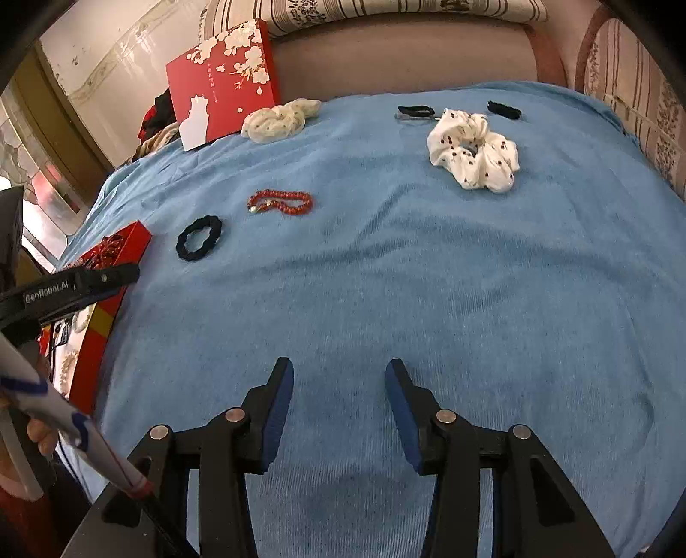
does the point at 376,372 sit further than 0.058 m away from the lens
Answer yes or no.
yes
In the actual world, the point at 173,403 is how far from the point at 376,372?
0.135 m
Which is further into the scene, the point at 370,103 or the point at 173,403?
the point at 370,103
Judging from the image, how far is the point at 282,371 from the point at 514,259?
0.150 m
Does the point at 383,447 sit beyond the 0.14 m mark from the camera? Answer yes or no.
no
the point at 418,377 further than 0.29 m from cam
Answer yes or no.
no
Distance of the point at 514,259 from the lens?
0.139 m
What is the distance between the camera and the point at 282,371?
0.104 m
